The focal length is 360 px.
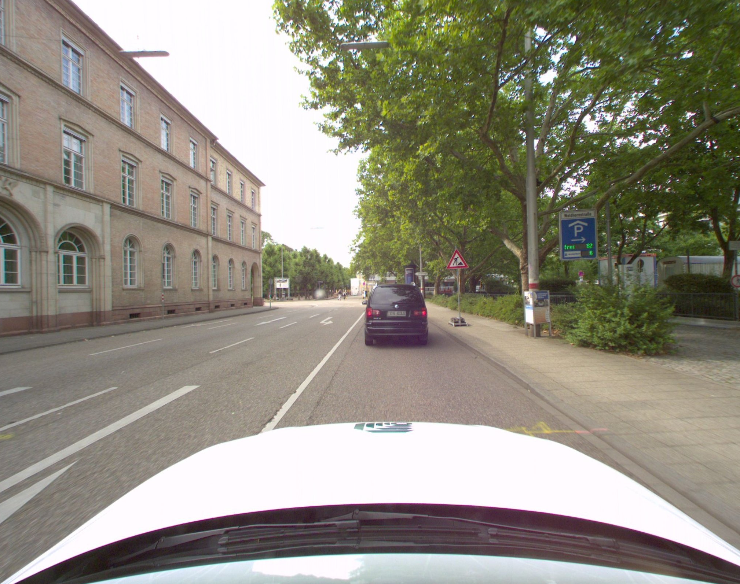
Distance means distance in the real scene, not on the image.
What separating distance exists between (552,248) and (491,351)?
6.82m

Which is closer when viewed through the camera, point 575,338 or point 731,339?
point 575,338

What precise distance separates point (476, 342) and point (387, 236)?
3634cm

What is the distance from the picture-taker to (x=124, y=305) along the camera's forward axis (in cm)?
1841

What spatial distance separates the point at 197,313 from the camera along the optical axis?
1000 inches

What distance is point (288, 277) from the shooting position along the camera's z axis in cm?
7427

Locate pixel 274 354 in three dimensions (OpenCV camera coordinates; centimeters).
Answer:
(-229, 147, 862)

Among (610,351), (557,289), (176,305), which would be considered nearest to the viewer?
(610,351)

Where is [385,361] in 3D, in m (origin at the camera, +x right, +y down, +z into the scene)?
(0.34, 1.46, 7.58)

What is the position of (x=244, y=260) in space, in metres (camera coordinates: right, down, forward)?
(-12.25, -3.07, 35.04)

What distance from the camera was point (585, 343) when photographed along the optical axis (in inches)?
315

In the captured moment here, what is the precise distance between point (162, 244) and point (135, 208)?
267cm

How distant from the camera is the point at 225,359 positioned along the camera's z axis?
26.2 feet

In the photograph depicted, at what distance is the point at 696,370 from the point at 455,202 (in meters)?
6.75

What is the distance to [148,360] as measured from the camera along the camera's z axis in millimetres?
7989

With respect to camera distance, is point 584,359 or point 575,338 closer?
point 584,359

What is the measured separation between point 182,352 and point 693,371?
10442 mm

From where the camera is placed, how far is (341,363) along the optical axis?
291 inches

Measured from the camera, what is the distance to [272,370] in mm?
6868

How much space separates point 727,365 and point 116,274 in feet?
73.0

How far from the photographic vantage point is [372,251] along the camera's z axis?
4616cm

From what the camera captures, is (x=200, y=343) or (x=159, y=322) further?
(x=159, y=322)

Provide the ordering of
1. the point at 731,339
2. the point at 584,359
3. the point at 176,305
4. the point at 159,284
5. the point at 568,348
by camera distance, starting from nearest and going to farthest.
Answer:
the point at 584,359 < the point at 568,348 < the point at 731,339 < the point at 159,284 < the point at 176,305
